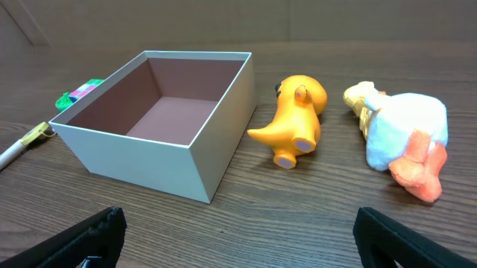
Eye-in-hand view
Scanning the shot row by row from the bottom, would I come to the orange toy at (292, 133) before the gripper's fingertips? No.
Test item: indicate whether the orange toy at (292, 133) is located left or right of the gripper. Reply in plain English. To reach the orange toy at (292, 133), the hand has to go right.
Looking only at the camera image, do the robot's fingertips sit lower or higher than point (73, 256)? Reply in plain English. The robot's fingertips are higher in the camera image.
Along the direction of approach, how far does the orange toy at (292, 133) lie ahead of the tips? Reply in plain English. The forward distance from the fingertips along the gripper's axis to the orange toy at (292, 133) is 16.9cm.
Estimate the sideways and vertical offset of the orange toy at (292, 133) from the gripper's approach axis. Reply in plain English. The in-plane displacement from the gripper axis to the orange toy at (292, 133) amounts to 6.0cm to the right and 3.9cm down.
